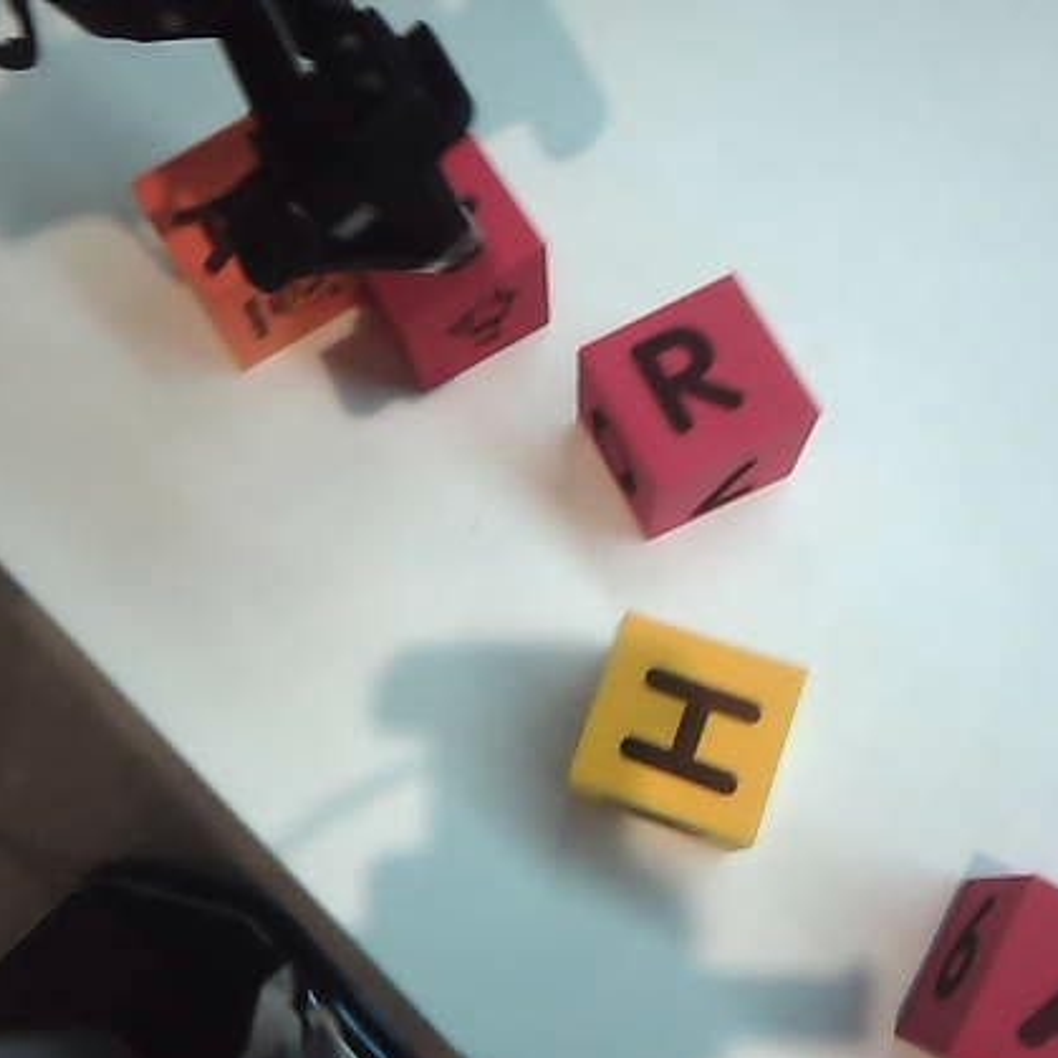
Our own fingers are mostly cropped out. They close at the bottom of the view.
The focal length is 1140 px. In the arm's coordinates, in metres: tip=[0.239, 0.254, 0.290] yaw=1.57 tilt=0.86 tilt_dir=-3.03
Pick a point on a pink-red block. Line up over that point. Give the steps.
Pink-red block: at (700, 415)
Going straight down, the gripper lands at: (496, 984)
Gap right in the picture ≈ 0.062 m
Gap up in the picture ≈ 0.156 m
Picture right, in the arm's axes = (cos(yaw), sin(yaw)) = (cos(1.57), sin(1.57)) = (0.001, 1.000)
Picture up, in the arm's axes = (-sin(yaw), cos(yaw)) = (-1.000, 0.001)
Move = gap right × picture right + gap up × picture up = 0.062 × (0.001, 1.000) + 0.156 × (-1.000, 0.001) = (-0.156, 0.062) m
Target = tip + move = (0.239, 0.254) + (-0.156, 0.062) = (0.083, 0.316) m
Length of the move = √((-0.156)² + 0.062²) = 0.168 m
Lined up to begin with (within 0.02 m)? 0.168 ≥ 0.02, so no
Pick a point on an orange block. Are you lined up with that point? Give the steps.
Orange block: at (256, 321)
Going straight down, the gripper lands at: (496, 984)
Gap right in the picture ≈ -0.078 m
Gap up in the picture ≈ 0.211 m
Picture right, in the arm's axes = (cos(yaw), sin(yaw)) = (cos(1.57), sin(1.57)) = (0.001, 1.000)
Picture up, in the arm's axes = (-sin(yaw), cos(yaw)) = (-1.000, 0.001)
Move = gap right × picture right + gap up × picture up = -0.078 × (0.001, 1.000) + 0.211 × (-1.000, 0.001) = (-0.211, -0.078) m
Target = tip + move = (0.239, 0.254) + (-0.211, -0.078) = (0.028, 0.176) m
Length of the move = √((-0.211)² + (-0.078)²) = 0.225 m
Lined up (within 0.02 m)? 0.225 ≥ 0.02, so no
